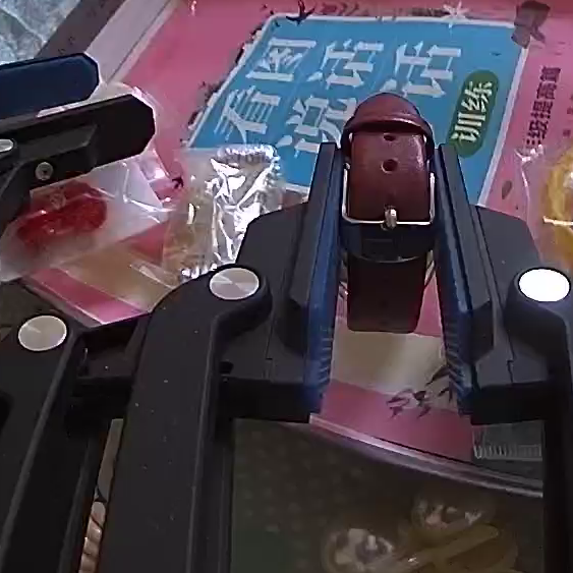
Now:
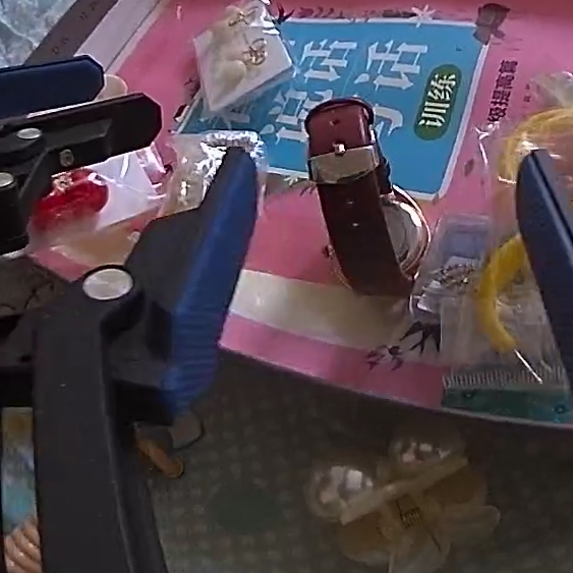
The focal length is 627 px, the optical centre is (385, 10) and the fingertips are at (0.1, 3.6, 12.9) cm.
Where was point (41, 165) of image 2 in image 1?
[13, 181]
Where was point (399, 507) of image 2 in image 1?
out of view
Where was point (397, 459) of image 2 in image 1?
[421, 522]
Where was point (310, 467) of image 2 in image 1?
[326, 521]
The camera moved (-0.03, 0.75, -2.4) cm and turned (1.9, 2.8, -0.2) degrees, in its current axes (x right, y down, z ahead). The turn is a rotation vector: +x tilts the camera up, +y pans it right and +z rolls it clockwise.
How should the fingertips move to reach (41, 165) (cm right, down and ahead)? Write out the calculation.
In image 1: (13, 181)
Lens distortion: too large to triangulate
Depth by eye: about 14.9 cm
Right of the camera: about -9.4 cm
Down from the camera: about 4.2 cm
Offset = (right, down, depth) - fingertips = (-9.4, 4.2, 14.9) - (0.1, 3.6, 12.9) = (-9.5, 0.6, 2.0) cm
Between the fingers? no
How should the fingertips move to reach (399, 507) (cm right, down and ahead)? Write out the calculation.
In image 1: out of view, so can't triangulate
Depth by eye: about 11.5 cm
Right of the camera: about 0.3 cm
Down from the camera: about 11.9 cm
Offset = (right, down, depth) - fingertips = (0.3, 11.9, 11.5) - (0.1, 3.6, 12.9) = (0.2, 8.3, -1.4) cm
Between the fingers? no
